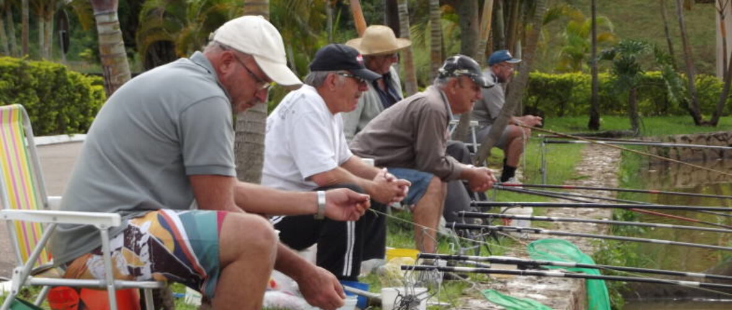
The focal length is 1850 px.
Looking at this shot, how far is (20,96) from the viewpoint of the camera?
2618 cm

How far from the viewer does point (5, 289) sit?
25.8ft

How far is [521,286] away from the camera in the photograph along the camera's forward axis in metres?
10.0

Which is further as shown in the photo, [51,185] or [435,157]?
[51,185]

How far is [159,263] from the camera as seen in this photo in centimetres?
554

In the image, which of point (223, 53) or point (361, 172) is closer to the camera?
point (223, 53)

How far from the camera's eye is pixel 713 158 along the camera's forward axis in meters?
32.1

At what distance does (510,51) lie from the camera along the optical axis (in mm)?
33055

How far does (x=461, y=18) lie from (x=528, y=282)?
15.9m

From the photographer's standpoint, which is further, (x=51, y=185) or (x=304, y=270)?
(x=51, y=185)

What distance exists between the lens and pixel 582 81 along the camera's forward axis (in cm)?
4207

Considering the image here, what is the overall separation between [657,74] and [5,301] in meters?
37.1

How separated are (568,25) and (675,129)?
13.8 metres

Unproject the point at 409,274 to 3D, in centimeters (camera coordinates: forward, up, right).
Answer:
(837, -54, 19)

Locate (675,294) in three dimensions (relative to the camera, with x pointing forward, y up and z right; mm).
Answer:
(14317, -1075, 2387)

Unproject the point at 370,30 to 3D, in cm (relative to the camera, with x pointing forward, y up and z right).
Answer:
(1272, 86, 3)

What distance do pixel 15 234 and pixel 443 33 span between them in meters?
36.2

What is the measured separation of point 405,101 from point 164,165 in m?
5.08

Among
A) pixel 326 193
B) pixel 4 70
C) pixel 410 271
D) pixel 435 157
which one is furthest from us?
pixel 4 70

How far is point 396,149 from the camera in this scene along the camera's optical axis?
426 inches

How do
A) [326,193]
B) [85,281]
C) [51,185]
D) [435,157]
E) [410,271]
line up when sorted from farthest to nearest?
[51,185] > [435,157] > [410,271] > [326,193] > [85,281]

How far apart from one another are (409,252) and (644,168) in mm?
19267

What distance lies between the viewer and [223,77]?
611 cm
